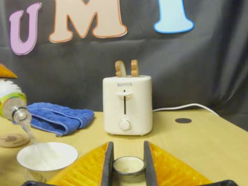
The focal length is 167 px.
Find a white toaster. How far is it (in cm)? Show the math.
Position in the image: (127, 103)
Opposite edges: (102, 106), (152, 105)
Apparent size = √((152 − 102)² + (106 − 105)²) = 50 px
Real size ≈ 13.6 cm
Depth = focal length × real size ÷ apparent size = 167 × 13.6 ÷ 50 = 45.4 cm
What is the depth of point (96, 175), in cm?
8.8
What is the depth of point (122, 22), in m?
0.760
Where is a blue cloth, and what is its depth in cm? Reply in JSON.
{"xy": [55, 117], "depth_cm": 48.9}
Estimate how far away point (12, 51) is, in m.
0.842
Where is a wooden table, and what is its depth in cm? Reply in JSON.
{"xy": [240, 160], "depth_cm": 23.3}
